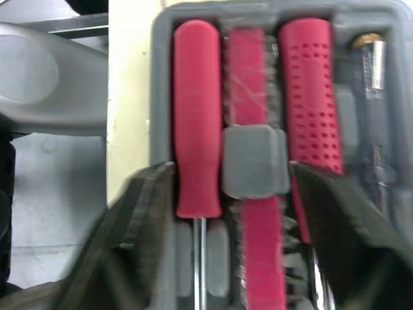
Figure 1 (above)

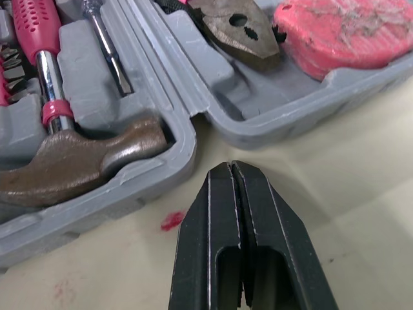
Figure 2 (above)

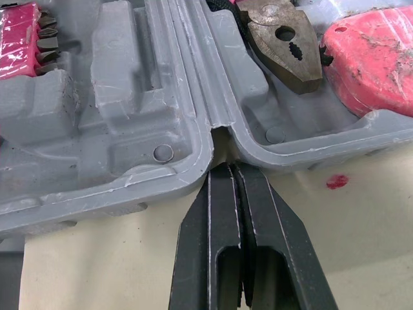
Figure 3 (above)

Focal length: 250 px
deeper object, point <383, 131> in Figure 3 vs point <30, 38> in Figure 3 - Point <30, 38> in Figure 3.
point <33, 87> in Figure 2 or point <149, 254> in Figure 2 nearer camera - Point <149, 254> in Figure 2.
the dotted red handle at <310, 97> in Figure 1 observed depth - 11.1 cm.
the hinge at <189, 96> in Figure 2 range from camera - 10.0 cm.
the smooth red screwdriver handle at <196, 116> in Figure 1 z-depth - 11.2 cm.
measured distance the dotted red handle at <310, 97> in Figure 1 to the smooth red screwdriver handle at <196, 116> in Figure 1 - 5.0 cm.
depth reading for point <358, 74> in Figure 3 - 9.9 cm.
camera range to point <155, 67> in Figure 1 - 11.6 cm.
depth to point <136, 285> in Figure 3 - 8.8 cm.
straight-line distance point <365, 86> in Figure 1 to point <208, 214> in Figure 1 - 9.1 cm.
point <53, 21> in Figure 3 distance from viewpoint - 12.5 cm.
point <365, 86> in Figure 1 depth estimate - 11.4 cm.
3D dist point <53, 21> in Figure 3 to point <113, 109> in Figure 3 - 6.7 cm.
